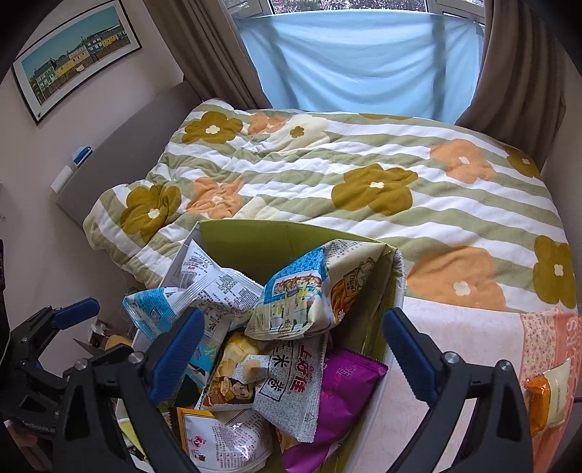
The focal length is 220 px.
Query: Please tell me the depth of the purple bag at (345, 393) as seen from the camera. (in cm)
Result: 13.6cm
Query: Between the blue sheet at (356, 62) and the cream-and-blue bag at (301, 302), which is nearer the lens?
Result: the cream-and-blue bag
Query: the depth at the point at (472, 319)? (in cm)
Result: 22.1cm
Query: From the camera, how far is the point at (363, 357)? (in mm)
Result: 157mm
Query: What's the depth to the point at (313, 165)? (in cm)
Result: 74.1cm
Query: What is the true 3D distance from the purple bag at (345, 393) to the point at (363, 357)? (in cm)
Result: 3.4cm
